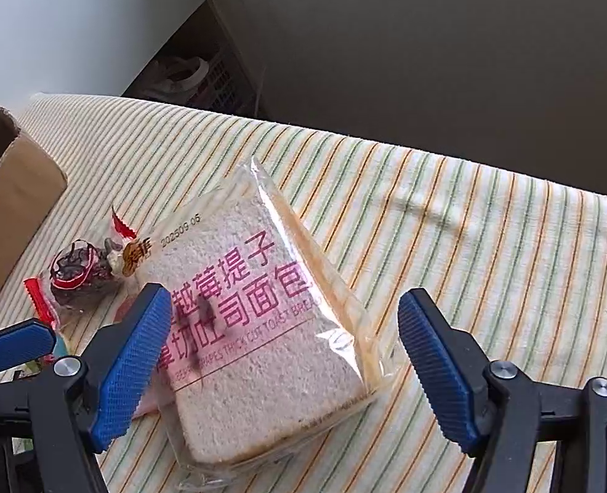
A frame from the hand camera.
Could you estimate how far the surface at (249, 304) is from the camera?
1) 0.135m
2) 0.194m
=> 1
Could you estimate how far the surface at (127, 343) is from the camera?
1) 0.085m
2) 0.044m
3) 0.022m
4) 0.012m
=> 1
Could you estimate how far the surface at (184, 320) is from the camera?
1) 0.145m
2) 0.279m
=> 1
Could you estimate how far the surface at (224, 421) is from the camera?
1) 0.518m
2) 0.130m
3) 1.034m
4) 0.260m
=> 2
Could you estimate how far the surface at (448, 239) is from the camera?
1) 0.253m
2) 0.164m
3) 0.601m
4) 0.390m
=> 2
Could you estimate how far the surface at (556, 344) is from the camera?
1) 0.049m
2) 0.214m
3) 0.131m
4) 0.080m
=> 3
